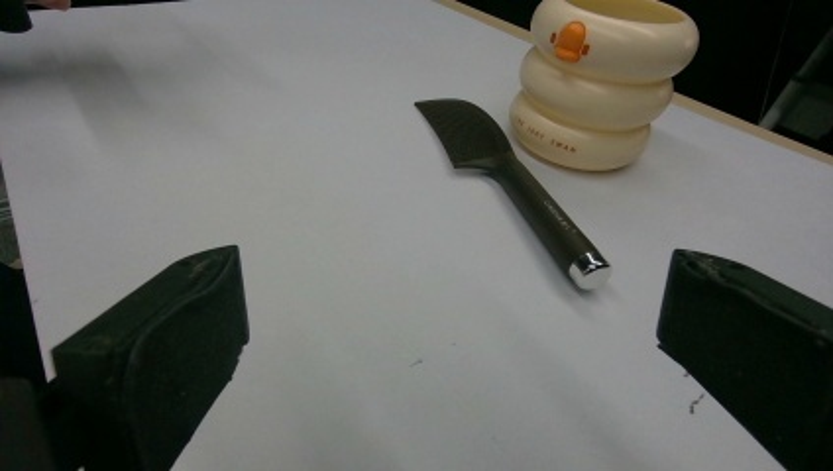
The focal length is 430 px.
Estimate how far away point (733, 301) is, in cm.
6.9
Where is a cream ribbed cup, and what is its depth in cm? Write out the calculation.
Pixel: (600, 79)
Edge pixels: (523, 62), (670, 98)
Size in pixels = sqrt((670 - 523)**2 + (98 - 62)**2) = 151 px
Real size ~ 9.7 cm
Depth = focal length * real size / size in pixels = 430 * 9.7 / 151 = 27.6 cm
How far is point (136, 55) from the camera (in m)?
0.376
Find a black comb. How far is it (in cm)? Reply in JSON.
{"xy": [511, 177], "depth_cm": 26.7}
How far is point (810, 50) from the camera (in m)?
1.266
